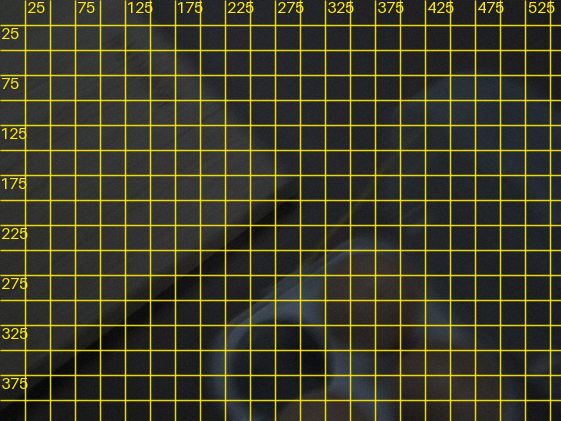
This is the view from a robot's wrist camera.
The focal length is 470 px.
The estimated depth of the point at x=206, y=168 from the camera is 26 centimeters.
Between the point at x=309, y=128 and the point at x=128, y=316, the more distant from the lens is the point at x=309, y=128.
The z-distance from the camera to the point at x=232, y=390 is 19 centimeters.
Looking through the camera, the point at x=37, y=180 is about 26 centimeters away.
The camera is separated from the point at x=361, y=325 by 18 centimeters.
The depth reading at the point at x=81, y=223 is 25 centimeters.
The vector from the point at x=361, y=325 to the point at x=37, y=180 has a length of 20 centimeters.
